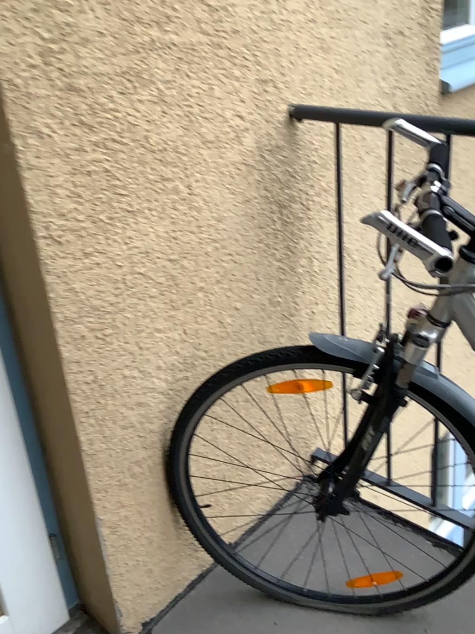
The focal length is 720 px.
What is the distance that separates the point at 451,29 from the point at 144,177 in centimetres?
162

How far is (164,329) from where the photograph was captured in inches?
58.4

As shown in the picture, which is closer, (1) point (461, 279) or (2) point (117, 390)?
(1) point (461, 279)

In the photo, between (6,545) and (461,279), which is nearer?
(461,279)

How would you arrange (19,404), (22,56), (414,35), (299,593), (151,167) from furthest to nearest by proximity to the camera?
1. (414,35)
2. (299,593)
3. (19,404)
4. (151,167)
5. (22,56)

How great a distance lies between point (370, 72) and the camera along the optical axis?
5.84 feet

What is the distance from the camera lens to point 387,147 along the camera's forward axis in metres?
1.76

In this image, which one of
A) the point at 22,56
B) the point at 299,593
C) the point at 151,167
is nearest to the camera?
the point at 22,56

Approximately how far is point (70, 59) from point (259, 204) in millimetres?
576

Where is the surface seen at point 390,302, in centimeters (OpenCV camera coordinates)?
(42, -4, 197)

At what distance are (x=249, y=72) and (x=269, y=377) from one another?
0.70m

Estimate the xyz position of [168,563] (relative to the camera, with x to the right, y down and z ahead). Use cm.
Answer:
(-16, 56, 169)

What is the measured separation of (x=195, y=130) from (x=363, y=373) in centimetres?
58

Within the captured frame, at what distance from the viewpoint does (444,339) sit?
5.86ft

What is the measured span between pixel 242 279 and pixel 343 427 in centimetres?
68

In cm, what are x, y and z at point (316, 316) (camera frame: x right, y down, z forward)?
(20, 0, 186)

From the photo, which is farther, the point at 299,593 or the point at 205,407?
the point at 299,593

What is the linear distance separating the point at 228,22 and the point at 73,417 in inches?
32.7

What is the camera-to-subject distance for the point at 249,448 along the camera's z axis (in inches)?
71.4

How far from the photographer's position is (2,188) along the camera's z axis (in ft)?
3.91

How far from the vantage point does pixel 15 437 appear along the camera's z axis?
1.46m

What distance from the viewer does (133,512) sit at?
1.55 m

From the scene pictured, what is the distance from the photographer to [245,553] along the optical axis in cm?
179
